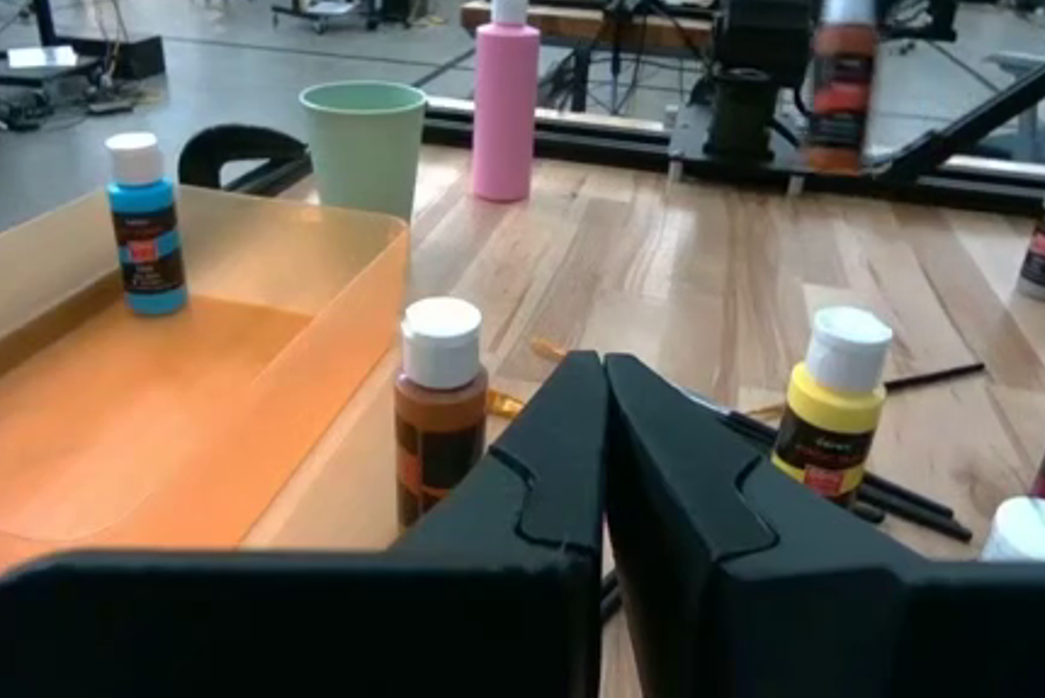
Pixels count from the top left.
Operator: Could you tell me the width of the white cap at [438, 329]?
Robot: 1.0 inches.
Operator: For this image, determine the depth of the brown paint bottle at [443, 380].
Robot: 10.4 inches.
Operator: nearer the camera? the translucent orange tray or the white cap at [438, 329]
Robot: The white cap.
